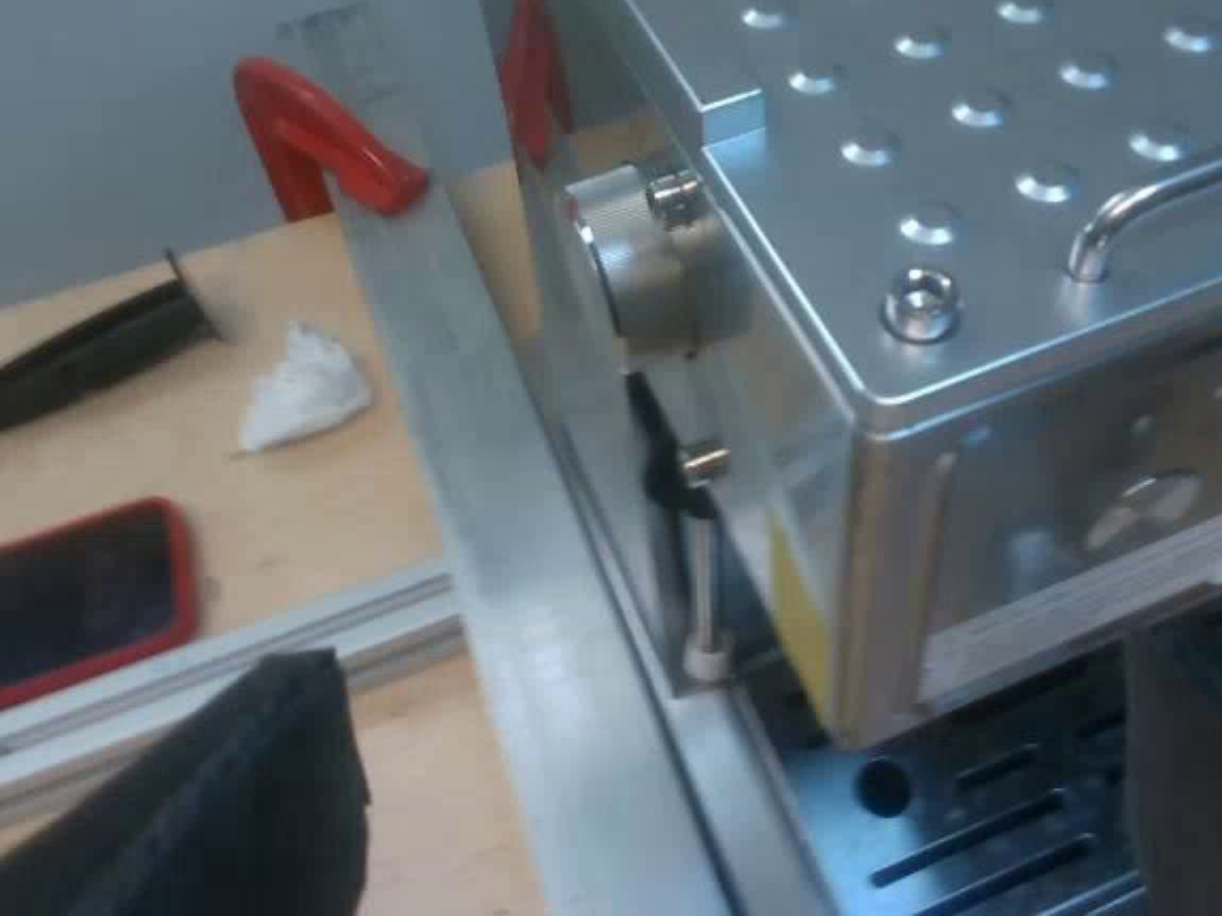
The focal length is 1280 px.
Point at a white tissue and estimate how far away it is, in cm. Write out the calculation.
Location: (313, 389)
Edges: (279, 443), (341, 346)
Apparent size = sqrt((341 - 279)^2 + (443 - 346)^2) = 115 px
Physical size: about 5.1 cm
Distance from the camera = focal length * physical size / apparent size = 1280 * 5.1 / 115 = 56.8 cm
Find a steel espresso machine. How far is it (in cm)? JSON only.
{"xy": [946, 383], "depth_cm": 16.0}
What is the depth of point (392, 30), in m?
0.720
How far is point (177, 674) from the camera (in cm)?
47.7
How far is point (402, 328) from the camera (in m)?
0.553
